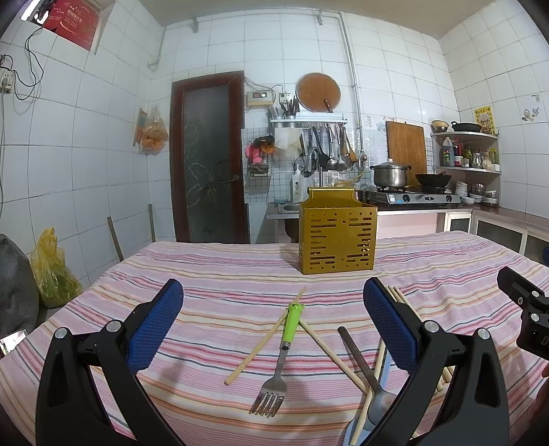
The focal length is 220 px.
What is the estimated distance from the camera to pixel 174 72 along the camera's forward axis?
4.893 ft

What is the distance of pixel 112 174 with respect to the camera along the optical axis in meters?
1.199

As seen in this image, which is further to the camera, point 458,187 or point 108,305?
point 458,187

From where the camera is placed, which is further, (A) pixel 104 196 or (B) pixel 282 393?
(A) pixel 104 196

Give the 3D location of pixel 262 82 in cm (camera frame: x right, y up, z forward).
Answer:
(-9.8, 114.8, 152.8)

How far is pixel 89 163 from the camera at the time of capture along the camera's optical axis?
95.0 cm

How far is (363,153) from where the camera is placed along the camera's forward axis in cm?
158.7

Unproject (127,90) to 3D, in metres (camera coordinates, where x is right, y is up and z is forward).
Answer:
(-1.159, 1.045, 1.200)

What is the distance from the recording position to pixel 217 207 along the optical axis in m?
1.752

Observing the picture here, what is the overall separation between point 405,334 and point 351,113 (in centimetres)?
187.3

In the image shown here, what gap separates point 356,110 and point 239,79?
3.296 ft

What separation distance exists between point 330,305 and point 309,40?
6.899 feet

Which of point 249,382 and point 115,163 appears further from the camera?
point 115,163

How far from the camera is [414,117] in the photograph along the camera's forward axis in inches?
61.45

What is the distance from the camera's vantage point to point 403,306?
75mm

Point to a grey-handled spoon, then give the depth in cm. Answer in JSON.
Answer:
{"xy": [360, 362], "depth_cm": 18.1}

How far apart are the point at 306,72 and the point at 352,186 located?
41.16 inches

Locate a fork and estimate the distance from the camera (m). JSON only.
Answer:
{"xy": [274, 384], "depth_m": 0.167}

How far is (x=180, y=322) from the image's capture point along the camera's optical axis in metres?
0.257
